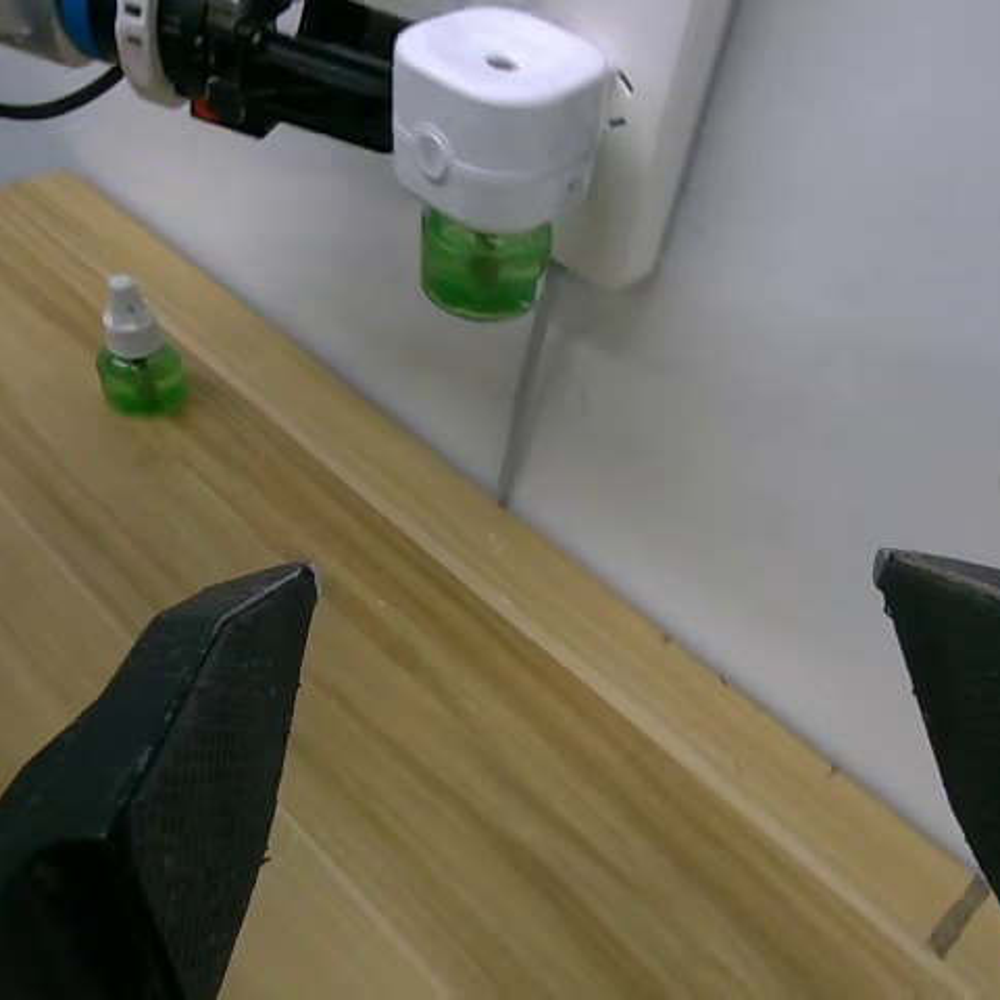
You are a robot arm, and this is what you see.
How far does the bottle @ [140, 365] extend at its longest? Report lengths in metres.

It's 0.077 m long.

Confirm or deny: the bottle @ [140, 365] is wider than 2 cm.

yes

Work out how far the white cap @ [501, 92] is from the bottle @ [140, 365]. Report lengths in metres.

Looks like 0.312 m.

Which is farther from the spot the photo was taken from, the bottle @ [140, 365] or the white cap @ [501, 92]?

It would be the bottle.

